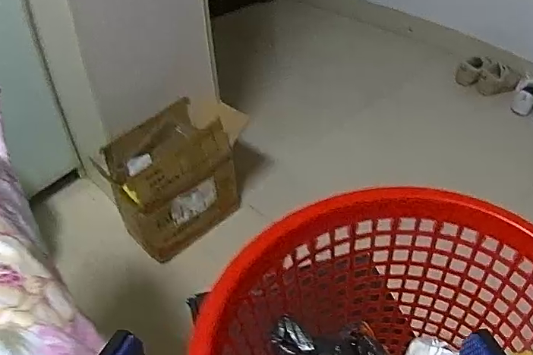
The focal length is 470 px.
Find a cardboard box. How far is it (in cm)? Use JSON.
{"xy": [169, 173], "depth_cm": 95.9}
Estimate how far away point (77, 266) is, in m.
1.058
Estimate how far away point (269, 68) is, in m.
1.690
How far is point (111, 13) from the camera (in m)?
0.816
